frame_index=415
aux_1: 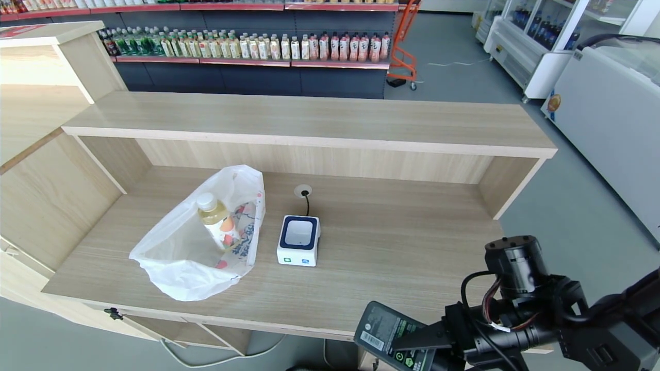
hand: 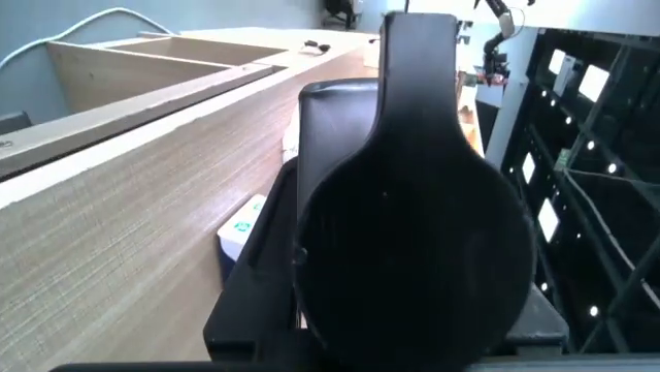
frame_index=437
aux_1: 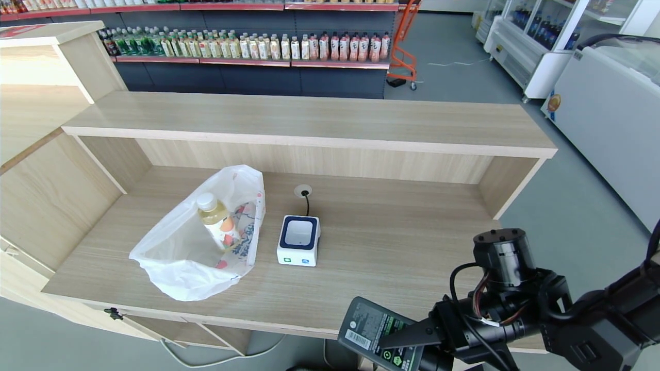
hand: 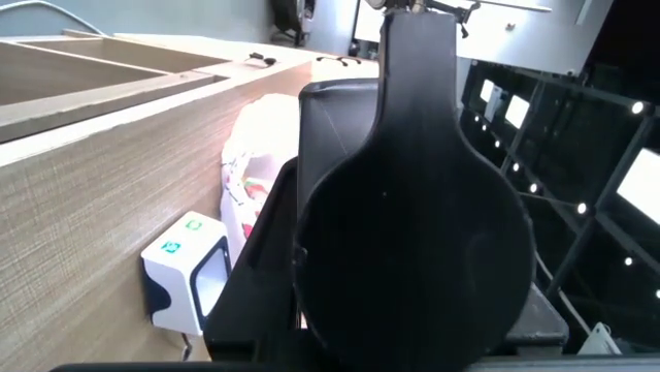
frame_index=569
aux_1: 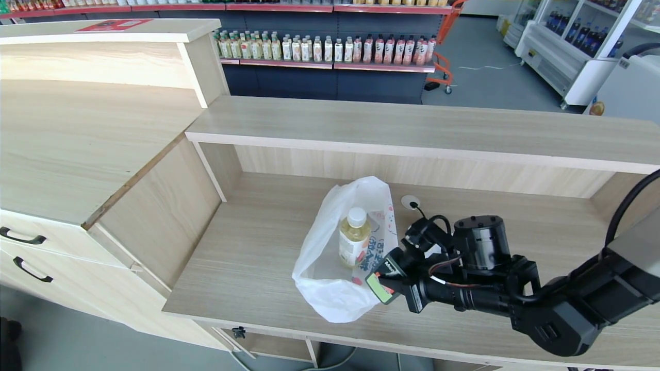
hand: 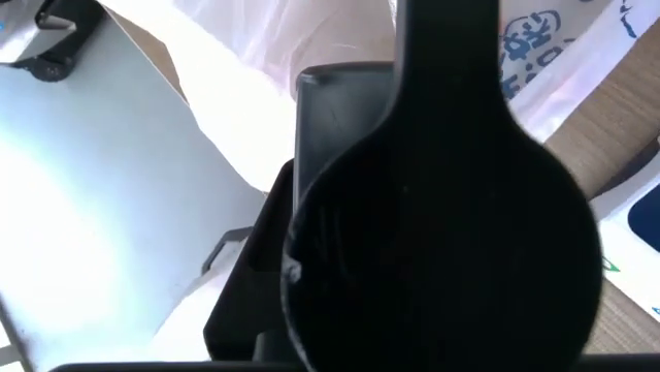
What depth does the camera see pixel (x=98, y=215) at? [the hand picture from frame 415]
0.246 m.

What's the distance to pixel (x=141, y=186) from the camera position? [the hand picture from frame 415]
0.278 m.

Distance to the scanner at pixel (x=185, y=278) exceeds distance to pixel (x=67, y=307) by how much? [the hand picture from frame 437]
0.072 m.

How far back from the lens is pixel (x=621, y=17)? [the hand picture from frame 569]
0.154 m.

